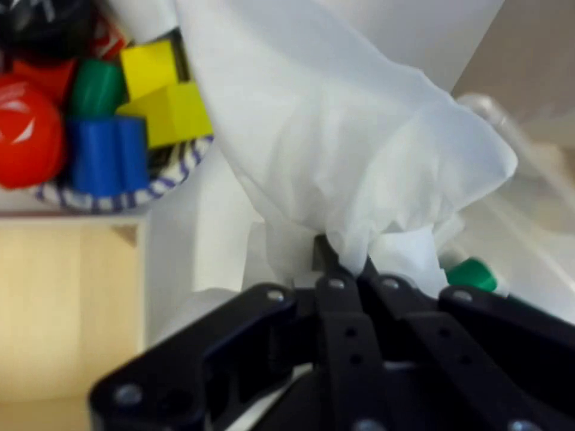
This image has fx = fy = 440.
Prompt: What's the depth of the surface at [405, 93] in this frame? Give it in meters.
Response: 0.164m.

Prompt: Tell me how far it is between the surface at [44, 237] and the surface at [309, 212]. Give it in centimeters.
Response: 19.8cm.

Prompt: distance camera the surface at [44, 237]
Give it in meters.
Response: 0.267m.

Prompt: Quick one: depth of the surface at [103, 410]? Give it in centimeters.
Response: 7.8cm.

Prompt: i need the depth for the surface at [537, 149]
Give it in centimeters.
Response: 26.8cm.

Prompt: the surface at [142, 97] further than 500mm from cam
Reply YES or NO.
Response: NO.

